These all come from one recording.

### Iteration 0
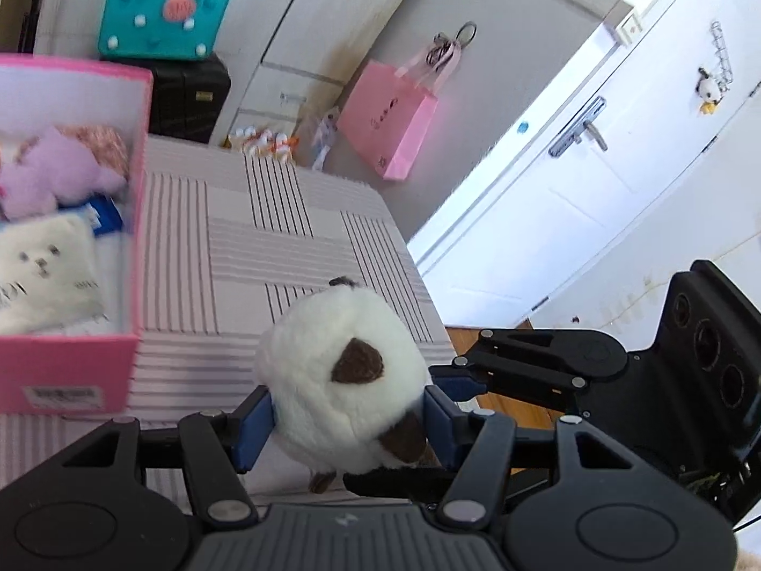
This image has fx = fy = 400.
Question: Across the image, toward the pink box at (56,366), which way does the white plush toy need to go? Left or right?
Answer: left

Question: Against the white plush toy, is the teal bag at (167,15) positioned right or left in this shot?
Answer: left


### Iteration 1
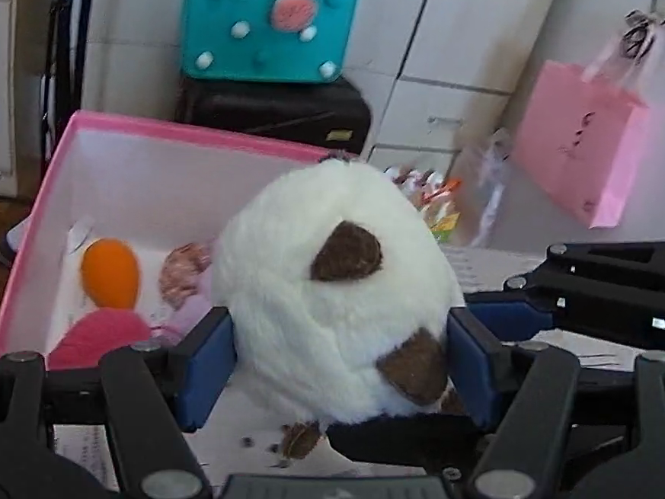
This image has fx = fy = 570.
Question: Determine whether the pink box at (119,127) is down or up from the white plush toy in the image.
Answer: up

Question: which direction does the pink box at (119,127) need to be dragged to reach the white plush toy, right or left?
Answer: right

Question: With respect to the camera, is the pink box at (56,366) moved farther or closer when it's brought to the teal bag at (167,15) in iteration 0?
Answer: farther

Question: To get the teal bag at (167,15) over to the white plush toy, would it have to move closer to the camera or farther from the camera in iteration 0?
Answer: closer

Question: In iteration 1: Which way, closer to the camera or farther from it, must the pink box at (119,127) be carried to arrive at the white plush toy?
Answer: closer

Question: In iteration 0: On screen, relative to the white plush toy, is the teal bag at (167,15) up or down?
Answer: up

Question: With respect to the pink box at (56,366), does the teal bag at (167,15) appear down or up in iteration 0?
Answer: up

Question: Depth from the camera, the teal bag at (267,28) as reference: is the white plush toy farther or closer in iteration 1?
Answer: closer

